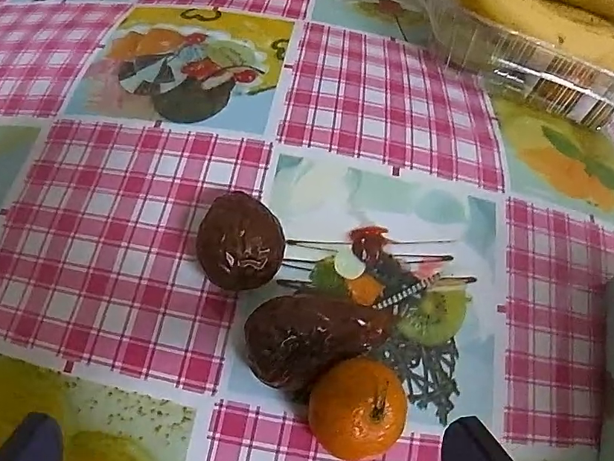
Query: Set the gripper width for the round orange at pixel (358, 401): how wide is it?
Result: Approximately 3.5 centimeters.
